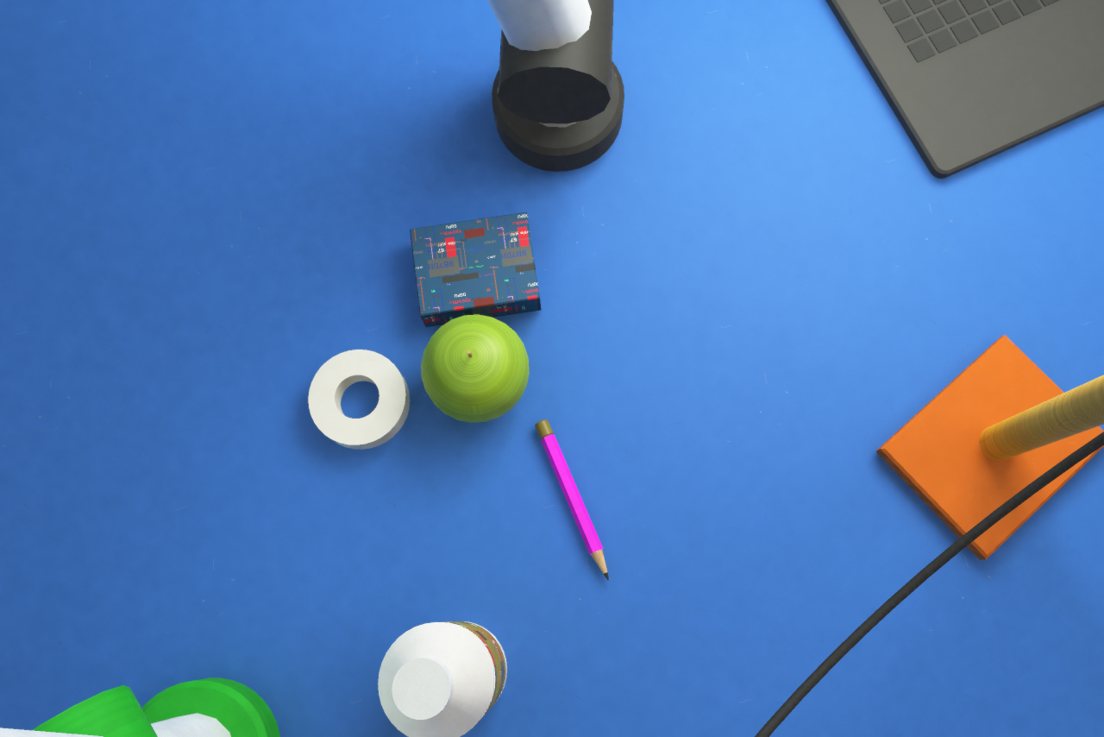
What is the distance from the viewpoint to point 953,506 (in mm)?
682

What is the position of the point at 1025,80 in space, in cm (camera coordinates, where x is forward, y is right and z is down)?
(76.3, 36.5, -22.2)

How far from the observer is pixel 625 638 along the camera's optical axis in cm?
68.0

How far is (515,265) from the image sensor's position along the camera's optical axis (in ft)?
2.346

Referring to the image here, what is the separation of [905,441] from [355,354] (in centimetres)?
39.4

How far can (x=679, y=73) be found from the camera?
0.783 meters

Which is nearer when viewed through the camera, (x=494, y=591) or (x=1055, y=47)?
(x=494, y=591)

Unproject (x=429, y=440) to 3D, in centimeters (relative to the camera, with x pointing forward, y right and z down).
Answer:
(71.6, -8.9, 5.2)

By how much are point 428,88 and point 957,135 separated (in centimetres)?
41.0

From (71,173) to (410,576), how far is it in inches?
16.29

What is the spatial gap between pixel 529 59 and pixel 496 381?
21.1 cm

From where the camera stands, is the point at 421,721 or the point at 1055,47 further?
the point at 1055,47

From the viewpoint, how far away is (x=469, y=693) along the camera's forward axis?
537 millimetres

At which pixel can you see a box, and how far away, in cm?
(474, 268), 71.5 cm

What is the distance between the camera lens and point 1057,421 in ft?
1.914

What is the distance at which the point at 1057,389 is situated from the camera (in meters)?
0.701

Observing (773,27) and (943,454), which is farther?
(773,27)

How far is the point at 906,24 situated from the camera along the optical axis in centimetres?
77.5
